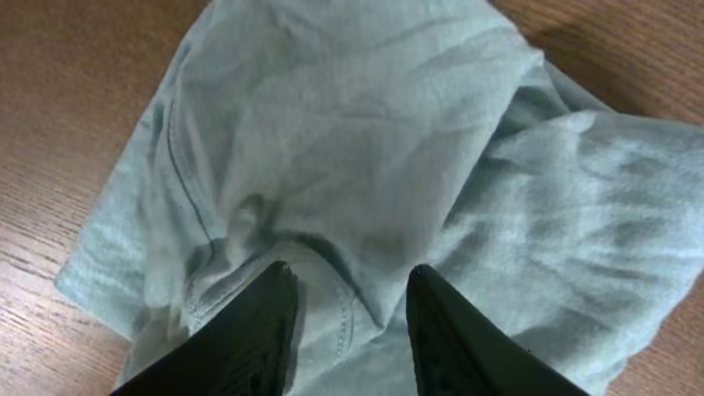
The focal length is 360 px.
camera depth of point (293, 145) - 13.7 cm
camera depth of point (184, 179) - 15.1 cm
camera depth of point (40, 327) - 18.2 cm
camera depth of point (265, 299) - 7.3 cm
